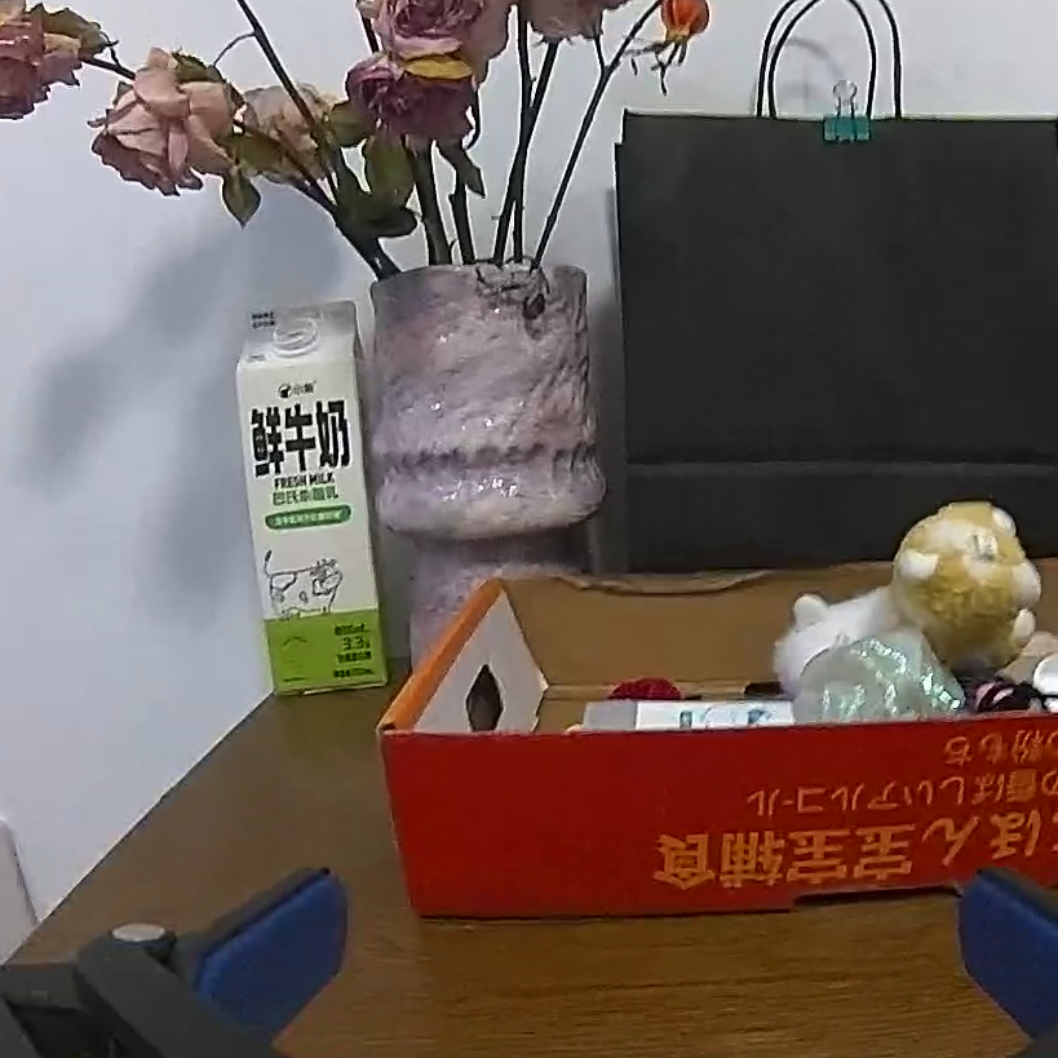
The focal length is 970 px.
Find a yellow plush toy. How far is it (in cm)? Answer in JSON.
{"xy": [969, 584], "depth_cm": 37.0}
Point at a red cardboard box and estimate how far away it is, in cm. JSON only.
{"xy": [517, 811], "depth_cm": 30.7}
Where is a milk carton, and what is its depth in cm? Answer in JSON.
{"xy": [301, 410], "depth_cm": 52.4}
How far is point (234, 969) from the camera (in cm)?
10.4
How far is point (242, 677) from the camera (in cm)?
67.8
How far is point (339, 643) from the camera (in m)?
0.56
